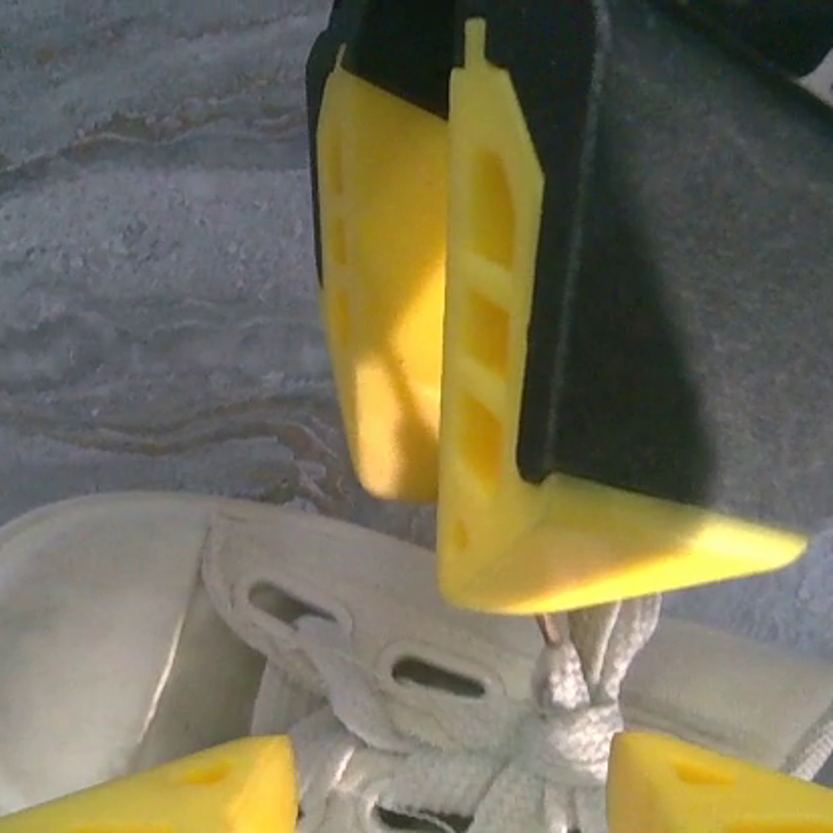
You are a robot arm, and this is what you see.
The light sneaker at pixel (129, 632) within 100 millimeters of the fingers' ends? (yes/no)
yes

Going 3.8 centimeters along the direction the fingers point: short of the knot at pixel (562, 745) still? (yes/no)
no

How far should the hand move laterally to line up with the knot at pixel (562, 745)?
1.6 centimeters to the right

